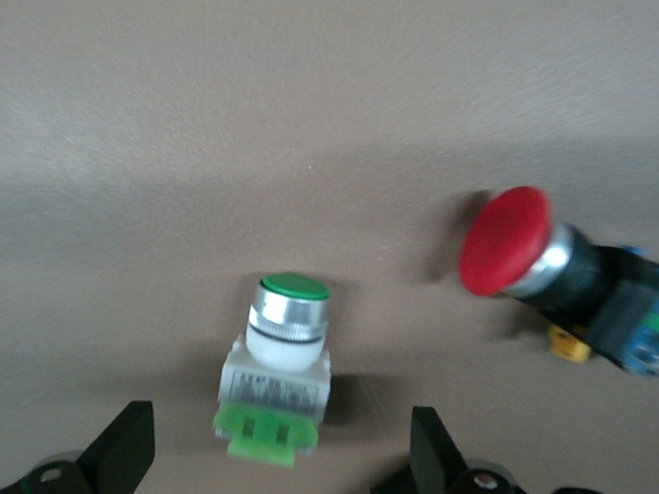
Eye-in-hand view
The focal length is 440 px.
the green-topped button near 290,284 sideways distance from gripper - right 0.3 cm
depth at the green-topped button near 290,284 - 15.3 cm
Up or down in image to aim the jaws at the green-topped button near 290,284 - up
